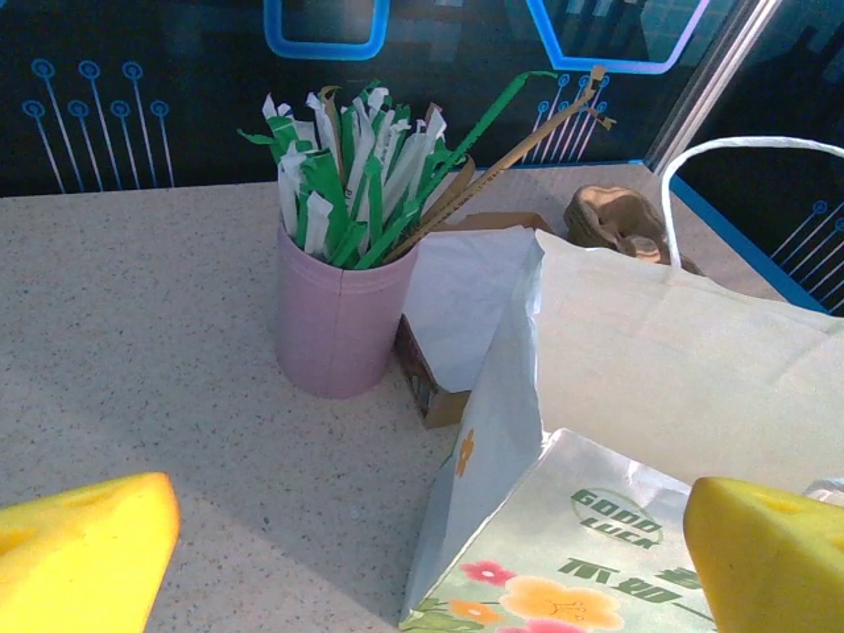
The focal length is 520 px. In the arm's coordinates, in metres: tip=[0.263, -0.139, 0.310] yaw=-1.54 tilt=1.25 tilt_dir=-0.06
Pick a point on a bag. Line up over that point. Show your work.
Bag: at (634, 379)
Where the gripper would land: below the picture
Gap right in the picture ≈ 0.143 m
Gap up in the picture ≈ 0.133 m
Picture right, in the arm's axes = (cos(yaw), sin(yaw)) = (cos(-1.54), sin(-1.54)) = (0.031, -1.000)
Picture up, in the arm's axes = (-sin(yaw), cos(yaw)) = (1.000, 0.031)
Move = gap right × picture right + gap up × picture up = 0.143 × (0.031, -1.000) + 0.133 × (1.000, 0.031) = (0.137, -0.139) m
Target = tip + move = (0.263, -0.139) + (0.137, -0.139) = (0.400, -0.278) m
Length of the move = √(0.137² + (-0.139)²) = 0.195 m
Lined up already (within 0.02 m)? 0.195 ≥ 0.02, so no
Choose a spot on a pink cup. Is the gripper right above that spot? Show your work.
Pink cup: at (338, 315)
Where the gripper would land: below the picture
Gap right in the picture ≈ -0.023 m
Gap up in the picture ≈ 0.214 m
Picture right, in the arm's axes = (cos(yaw), sin(yaw)) = (cos(-1.54), sin(-1.54)) = (0.031, -1.000)
Picture up, in the arm's axes = (-sin(yaw), cos(yaw)) = (1.000, 0.031)
Move = gap right × picture right + gap up × picture up = -0.023 × (0.031, -1.000) + 0.214 × (1.000, 0.031) = (0.213, 0.030) m
Target = tip + move = (0.263, -0.139) + (0.213, 0.030) = (0.476, -0.109) m
Length of the move = √(0.213² + 0.030²) = 0.215 m
Lined up (within 0.02 m)? 0.215 ≥ 0.02, so no
